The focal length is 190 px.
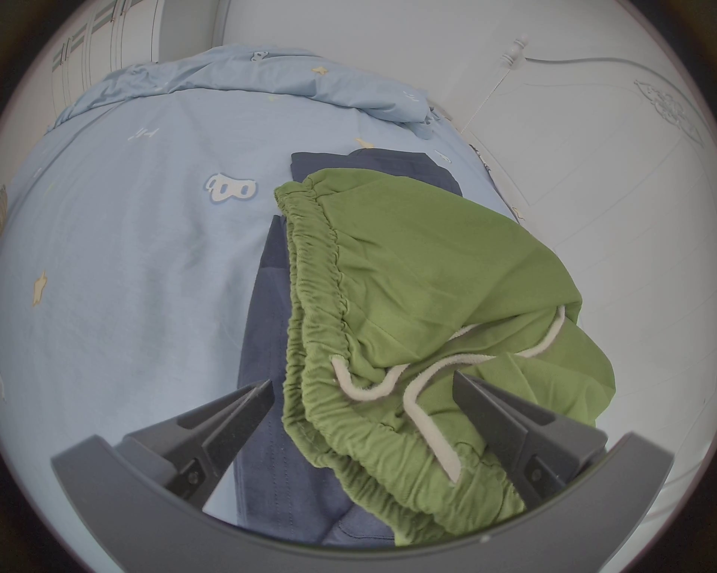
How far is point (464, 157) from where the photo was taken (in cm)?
41.8

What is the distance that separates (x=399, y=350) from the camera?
105 millimetres

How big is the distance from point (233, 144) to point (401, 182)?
197 mm

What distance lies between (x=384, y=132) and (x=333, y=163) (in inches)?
8.33

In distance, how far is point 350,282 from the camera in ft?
0.381

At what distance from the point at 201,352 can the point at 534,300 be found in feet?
0.717

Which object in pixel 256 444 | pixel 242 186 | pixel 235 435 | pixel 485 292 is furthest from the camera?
pixel 242 186

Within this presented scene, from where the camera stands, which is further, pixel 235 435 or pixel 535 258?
pixel 535 258

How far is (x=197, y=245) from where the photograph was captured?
0.380ft

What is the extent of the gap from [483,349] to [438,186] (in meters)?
0.232

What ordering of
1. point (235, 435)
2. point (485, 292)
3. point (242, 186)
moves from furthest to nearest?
point (242, 186), point (485, 292), point (235, 435)

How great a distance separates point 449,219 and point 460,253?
0.096ft

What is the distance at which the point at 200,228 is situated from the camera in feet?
0.398

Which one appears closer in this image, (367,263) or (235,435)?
(235,435)

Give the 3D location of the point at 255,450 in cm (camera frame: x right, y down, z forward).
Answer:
(-5.5, 8.9, 7.8)

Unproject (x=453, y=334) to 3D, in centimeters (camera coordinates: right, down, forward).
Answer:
(5.9, 2.9, 11.0)

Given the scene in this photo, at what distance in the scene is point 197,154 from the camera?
14.7 cm

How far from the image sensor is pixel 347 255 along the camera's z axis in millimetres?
124

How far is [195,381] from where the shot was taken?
8.5 centimetres

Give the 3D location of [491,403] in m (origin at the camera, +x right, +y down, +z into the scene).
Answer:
(0.054, 0.047, 0.061)

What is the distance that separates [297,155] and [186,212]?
12.7cm

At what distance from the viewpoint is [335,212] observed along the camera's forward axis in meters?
0.137
